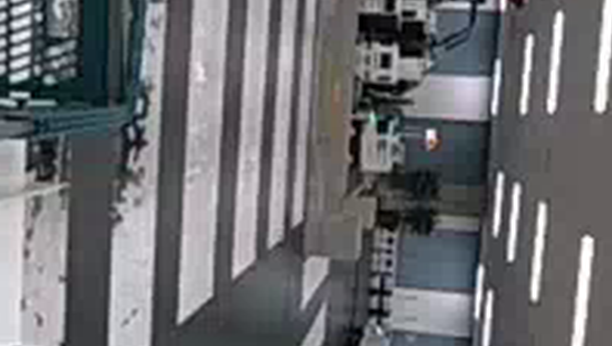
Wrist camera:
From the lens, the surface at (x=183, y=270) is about 128.7 inches away.
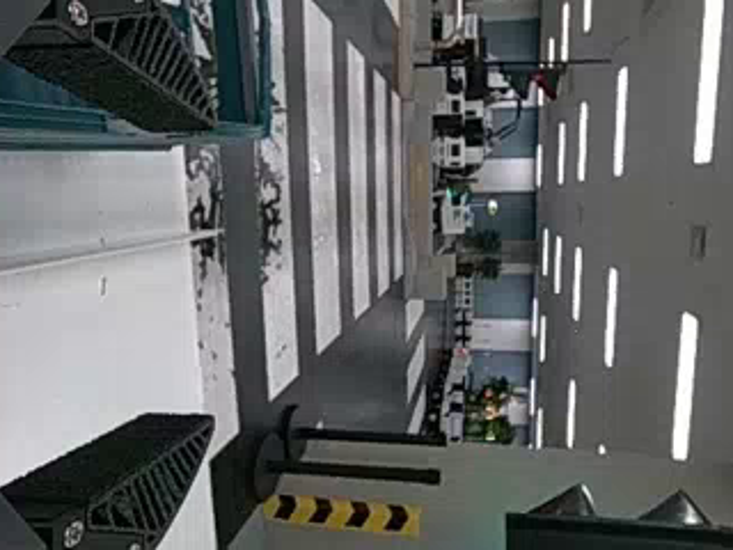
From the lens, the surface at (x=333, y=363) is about 144.5 inches away.
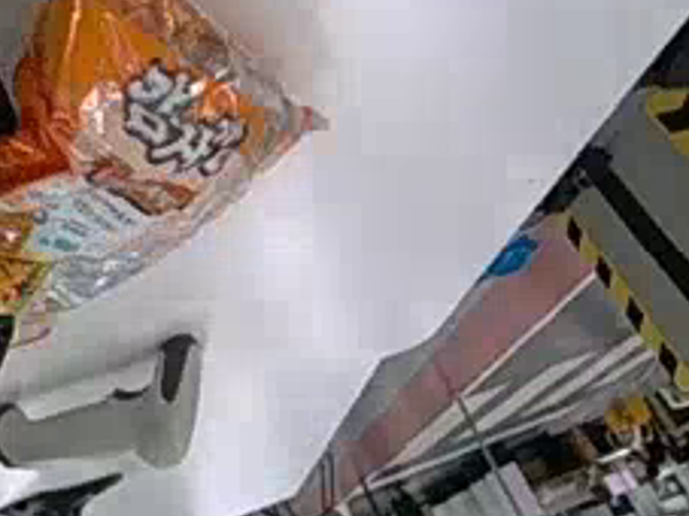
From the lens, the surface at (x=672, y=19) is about 16.6 inches away.
